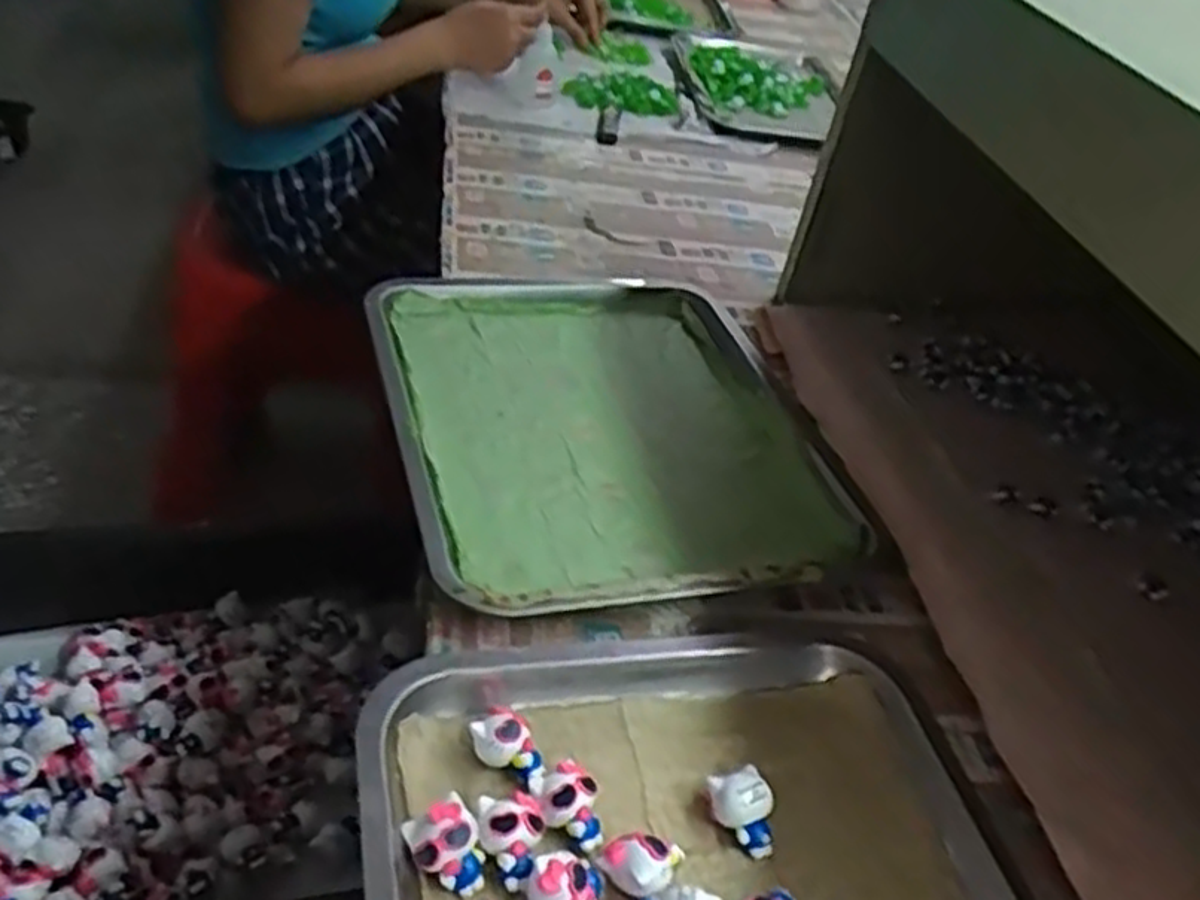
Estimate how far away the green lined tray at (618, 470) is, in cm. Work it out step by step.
Edge pixels: (416, 518), (867, 521)
True size: about 28.7 cm
Apparent size = sqrt((867 - 416)^2 + (521 - 518)^2) = 451 px
Focal length: about 1000 px
Depth = focal length * true size / apparent size = 1000 * 28.7 / 451 = 63.6 cm
